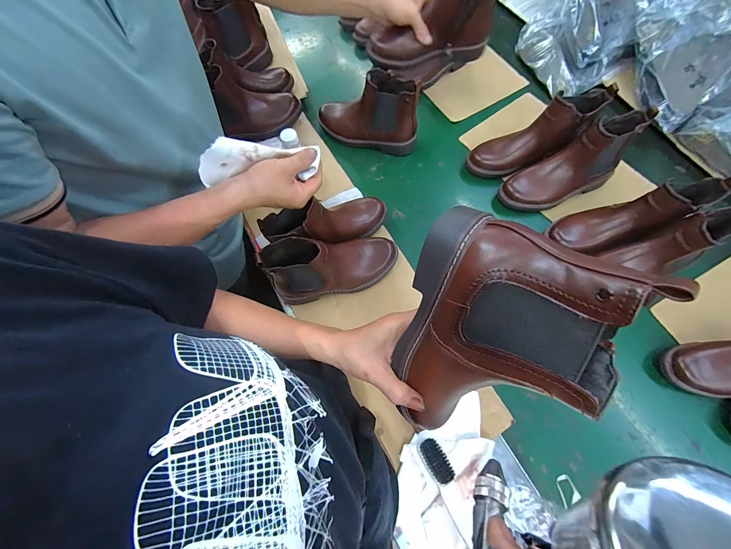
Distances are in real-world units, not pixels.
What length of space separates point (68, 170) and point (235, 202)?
0.571ft

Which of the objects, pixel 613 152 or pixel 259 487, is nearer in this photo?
pixel 259 487

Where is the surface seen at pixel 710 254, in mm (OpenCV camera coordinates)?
(729, -42, 650)

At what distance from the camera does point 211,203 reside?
398 millimetres

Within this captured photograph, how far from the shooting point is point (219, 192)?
1.330 feet

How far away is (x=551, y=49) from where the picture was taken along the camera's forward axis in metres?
0.78

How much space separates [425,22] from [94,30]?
0.54 meters

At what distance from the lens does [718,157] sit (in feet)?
2.14

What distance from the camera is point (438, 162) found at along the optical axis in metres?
0.75

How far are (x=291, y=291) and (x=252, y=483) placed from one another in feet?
1.25

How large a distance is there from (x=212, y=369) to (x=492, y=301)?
0.22 meters

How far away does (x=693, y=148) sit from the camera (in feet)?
2.23

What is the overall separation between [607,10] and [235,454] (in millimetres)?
1113

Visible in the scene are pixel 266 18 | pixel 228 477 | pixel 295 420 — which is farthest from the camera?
pixel 266 18

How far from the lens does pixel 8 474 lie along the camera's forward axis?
0.434 ft

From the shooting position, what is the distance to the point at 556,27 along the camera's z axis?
781mm

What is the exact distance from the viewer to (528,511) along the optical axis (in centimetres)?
46.8

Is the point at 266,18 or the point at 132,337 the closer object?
the point at 132,337

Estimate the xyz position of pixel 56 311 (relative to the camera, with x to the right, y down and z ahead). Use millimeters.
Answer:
(-180, 21, 180)

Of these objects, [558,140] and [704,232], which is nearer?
[704,232]

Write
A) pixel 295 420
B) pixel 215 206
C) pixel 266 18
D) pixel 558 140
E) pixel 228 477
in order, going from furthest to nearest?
pixel 266 18 → pixel 558 140 → pixel 215 206 → pixel 295 420 → pixel 228 477

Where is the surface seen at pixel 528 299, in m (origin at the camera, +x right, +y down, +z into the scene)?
(0.124, 0.019, 0.234)

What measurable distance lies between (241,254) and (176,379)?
0.52 metres
